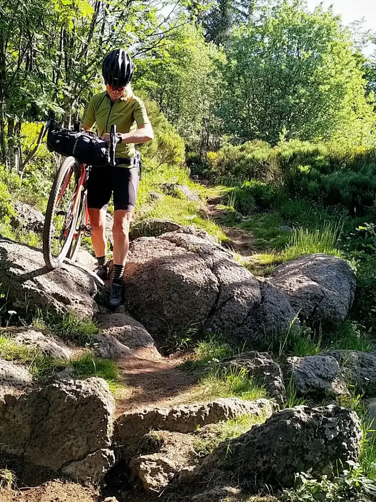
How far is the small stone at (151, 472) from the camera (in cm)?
294.1
